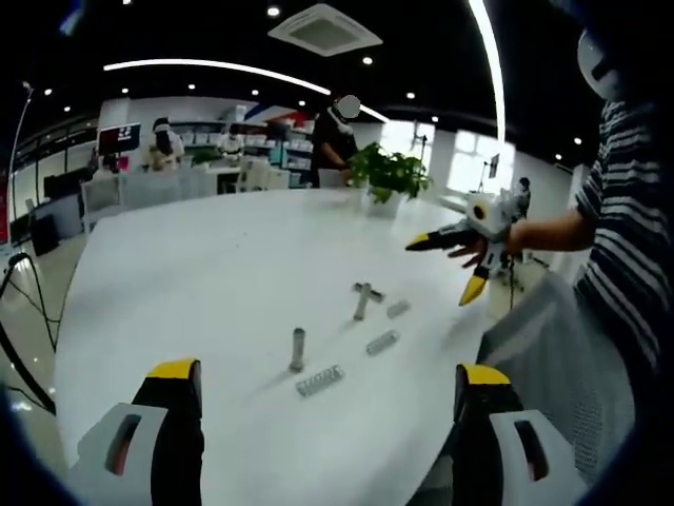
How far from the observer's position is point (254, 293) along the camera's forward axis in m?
0.343

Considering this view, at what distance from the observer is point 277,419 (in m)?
0.166

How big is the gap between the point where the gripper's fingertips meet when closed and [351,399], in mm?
119

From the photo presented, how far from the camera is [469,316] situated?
0.353 metres

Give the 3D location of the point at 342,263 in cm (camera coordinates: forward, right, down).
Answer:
(49.0, 1.9, 0.5)

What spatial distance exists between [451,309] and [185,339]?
1.420 ft

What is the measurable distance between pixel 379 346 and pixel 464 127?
5225 millimetres

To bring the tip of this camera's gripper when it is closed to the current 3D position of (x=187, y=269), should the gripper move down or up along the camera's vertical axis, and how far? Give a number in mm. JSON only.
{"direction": "up", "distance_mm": 42}

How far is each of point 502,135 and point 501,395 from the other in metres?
5.143

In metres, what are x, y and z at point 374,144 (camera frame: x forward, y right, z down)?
(0.938, 0.188, -0.542)

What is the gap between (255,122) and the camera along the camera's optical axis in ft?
13.305

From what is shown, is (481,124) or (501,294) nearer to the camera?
(501,294)

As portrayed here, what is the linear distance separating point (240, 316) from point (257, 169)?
2795 mm

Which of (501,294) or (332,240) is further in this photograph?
(501,294)

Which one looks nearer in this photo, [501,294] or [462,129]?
[501,294]

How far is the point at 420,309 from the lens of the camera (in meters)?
0.364

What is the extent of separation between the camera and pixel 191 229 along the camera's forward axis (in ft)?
1.831

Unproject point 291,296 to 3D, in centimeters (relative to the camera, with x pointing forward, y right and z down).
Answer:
(35.2, -6.9, 5.8)

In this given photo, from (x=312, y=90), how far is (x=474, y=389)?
5786mm

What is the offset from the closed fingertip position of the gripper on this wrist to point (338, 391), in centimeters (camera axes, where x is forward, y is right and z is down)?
(9.1, 0.1, 7.9)

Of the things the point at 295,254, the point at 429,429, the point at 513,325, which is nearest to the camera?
the point at 429,429

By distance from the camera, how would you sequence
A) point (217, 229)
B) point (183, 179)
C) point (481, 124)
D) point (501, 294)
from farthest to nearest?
point (481, 124) > point (501, 294) > point (183, 179) > point (217, 229)

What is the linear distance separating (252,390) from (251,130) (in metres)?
5.255

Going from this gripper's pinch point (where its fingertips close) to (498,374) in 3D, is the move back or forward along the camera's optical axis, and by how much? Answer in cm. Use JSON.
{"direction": "back", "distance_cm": 4.0}

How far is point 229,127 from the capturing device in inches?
148.34

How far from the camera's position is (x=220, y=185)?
8.509 ft

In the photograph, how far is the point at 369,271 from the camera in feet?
1.543
